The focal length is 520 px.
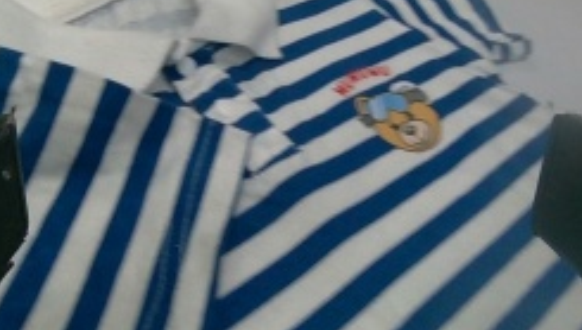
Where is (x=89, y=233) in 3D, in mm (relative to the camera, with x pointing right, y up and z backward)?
(-61, -21, -151)

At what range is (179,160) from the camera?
0.565 ft

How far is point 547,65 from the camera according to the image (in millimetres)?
285

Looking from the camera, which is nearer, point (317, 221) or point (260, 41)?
point (317, 221)

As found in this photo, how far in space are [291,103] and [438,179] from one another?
0.064 metres

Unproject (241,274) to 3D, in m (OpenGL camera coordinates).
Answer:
(-0.016, -0.034, -0.162)

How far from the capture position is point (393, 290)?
0.175m

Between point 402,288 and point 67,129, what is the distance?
0.391 feet

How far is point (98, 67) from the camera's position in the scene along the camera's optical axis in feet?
0.551

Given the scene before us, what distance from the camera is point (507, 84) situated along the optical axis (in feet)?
0.863

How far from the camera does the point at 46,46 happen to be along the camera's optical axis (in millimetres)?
174

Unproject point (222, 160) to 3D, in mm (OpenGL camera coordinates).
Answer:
(-24, 2, -175)

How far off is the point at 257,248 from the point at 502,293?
0.281 ft

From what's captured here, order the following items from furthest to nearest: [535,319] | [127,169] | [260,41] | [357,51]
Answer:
[357,51]
[260,41]
[535,319]
[127,169]

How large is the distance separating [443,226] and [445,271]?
1.8cm

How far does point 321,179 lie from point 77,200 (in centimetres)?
8.5

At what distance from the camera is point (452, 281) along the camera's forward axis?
0.607 ft

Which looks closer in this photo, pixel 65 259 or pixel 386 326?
pixel 65 259

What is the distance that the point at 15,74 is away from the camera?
154 millimetres

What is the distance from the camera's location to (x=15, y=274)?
135 millimetres

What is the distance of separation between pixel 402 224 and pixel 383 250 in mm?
15

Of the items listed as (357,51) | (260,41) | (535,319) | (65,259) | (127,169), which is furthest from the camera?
(357,51)

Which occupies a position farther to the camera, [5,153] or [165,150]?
[165,150]
